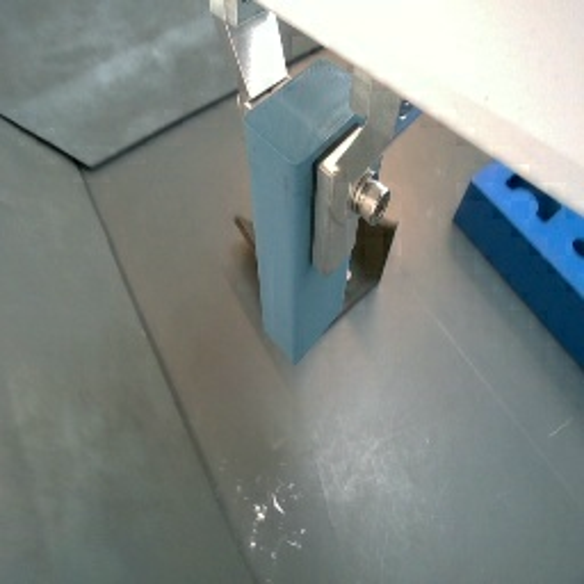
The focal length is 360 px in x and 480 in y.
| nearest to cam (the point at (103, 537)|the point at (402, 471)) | The point at (103, 537) |
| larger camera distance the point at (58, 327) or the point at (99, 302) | The point at (99, 302) |
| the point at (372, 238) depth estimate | 35.0 cm |
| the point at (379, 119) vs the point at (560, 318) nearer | The point at (379, 119) |
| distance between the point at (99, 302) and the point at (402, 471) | 30.0 cm |
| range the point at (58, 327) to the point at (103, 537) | 13.6 cm |
